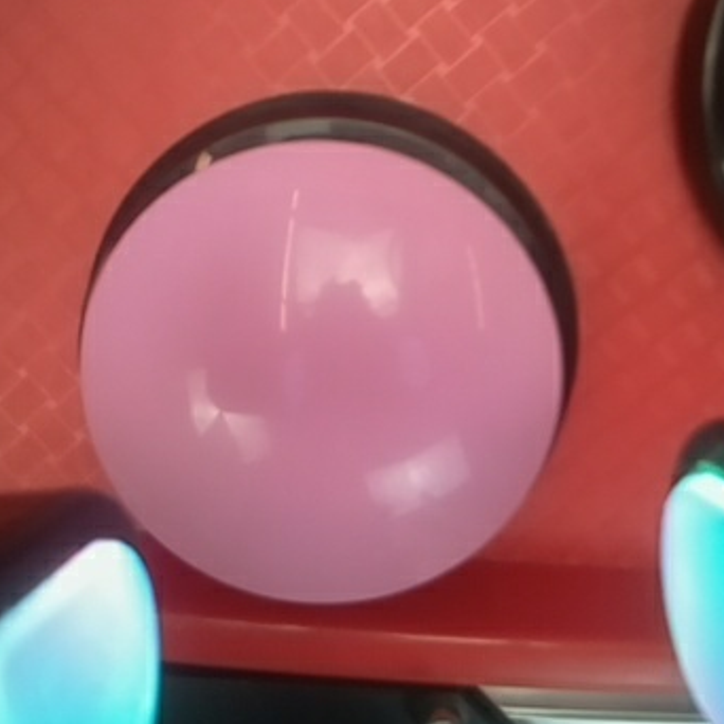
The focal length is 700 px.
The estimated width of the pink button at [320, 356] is 0.070 metres.
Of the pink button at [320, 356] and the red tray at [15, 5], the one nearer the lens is the pink button.
